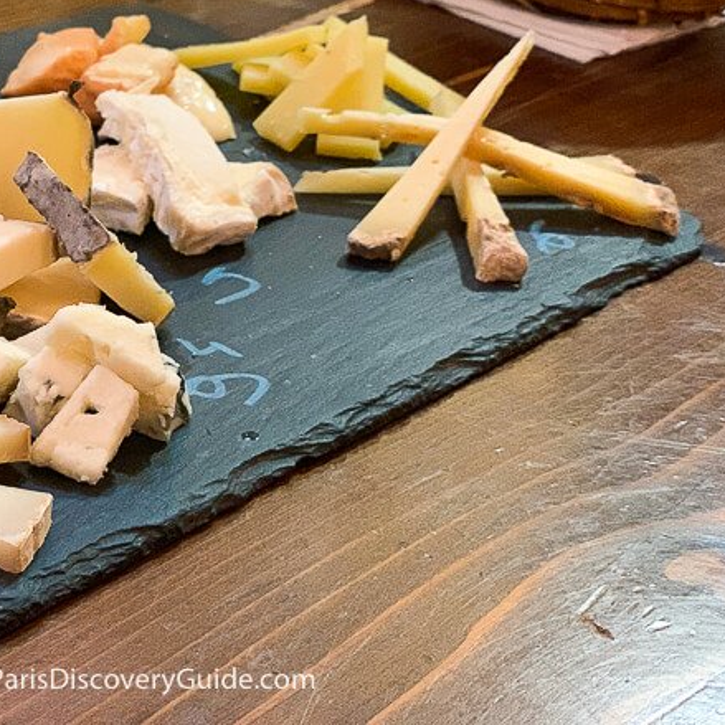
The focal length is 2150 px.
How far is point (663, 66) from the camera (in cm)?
88.5
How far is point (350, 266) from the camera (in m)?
0.709
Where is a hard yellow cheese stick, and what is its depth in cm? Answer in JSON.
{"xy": [522, 165], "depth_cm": 73.8}
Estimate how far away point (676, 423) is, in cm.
64.4
